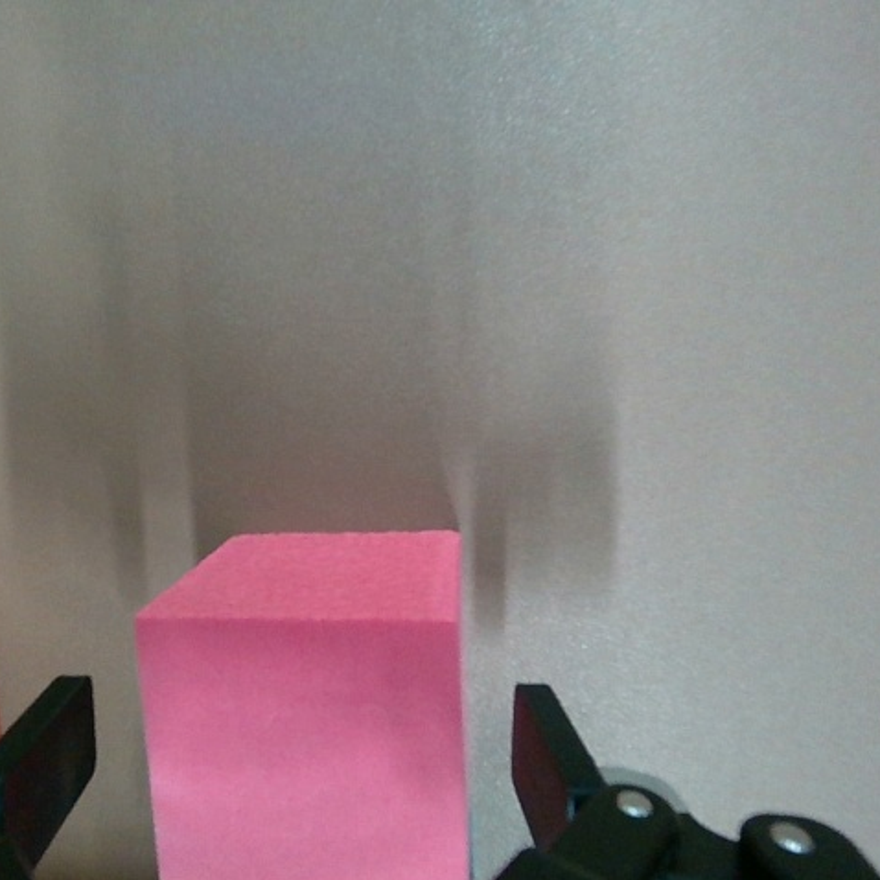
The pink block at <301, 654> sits 5 cm from the gripper's fingertips.
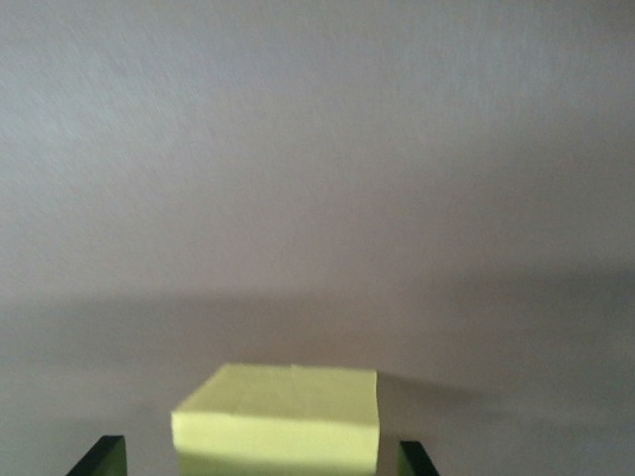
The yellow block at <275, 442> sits 3 cm from the gripper's fingertips.
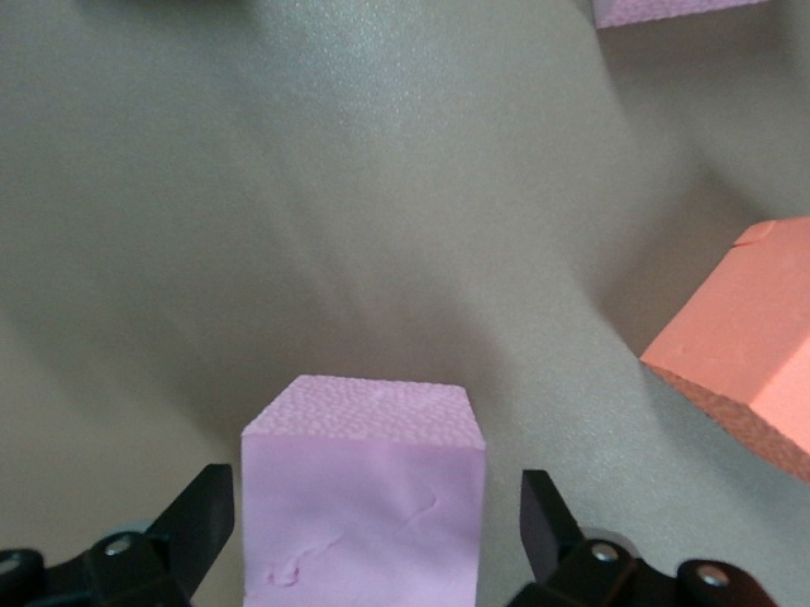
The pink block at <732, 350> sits 12 cm from the gripper's fingertips.
